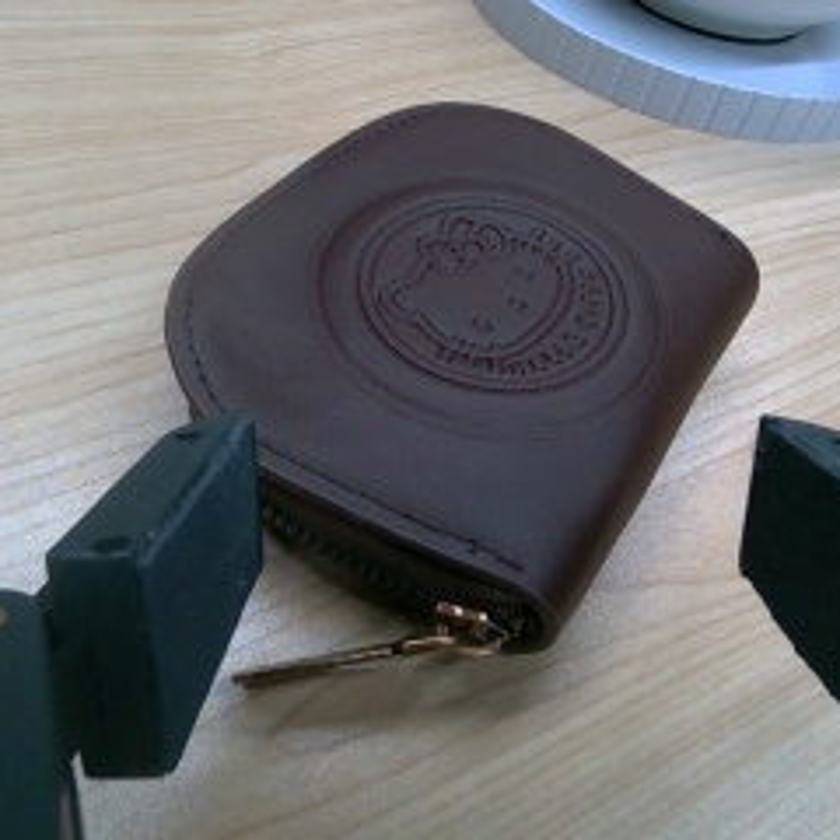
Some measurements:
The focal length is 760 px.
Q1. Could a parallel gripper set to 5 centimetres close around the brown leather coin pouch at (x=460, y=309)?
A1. no

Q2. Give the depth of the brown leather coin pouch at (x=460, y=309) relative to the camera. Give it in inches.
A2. 5.3

